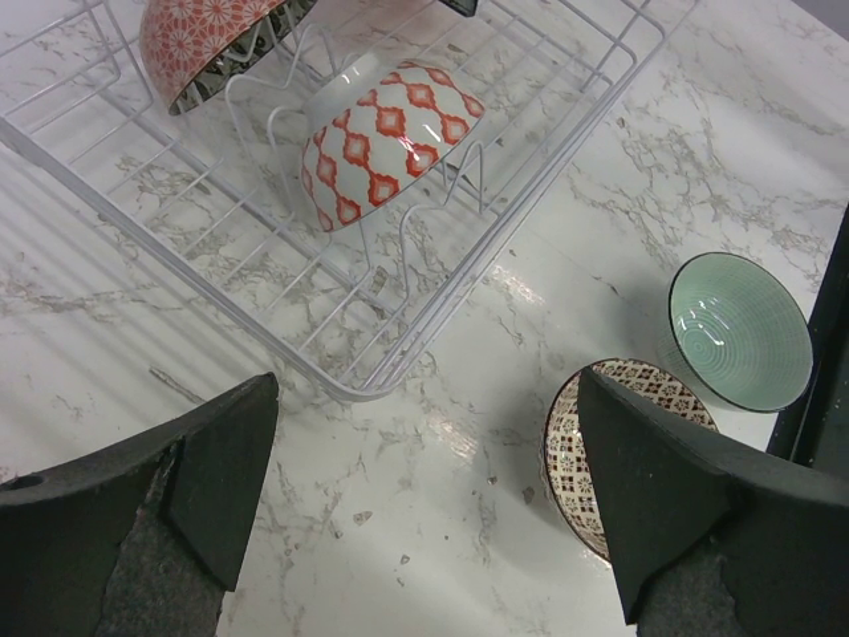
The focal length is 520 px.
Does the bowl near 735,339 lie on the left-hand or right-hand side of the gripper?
Right
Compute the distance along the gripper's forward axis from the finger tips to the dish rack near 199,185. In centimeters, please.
21.0 centimeters
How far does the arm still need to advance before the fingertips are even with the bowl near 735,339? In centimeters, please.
14.8 centimeters
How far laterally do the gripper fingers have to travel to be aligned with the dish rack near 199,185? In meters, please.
Left by 0.154 meters
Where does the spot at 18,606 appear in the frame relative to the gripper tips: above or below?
Below
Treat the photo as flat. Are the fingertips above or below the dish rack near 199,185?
Below
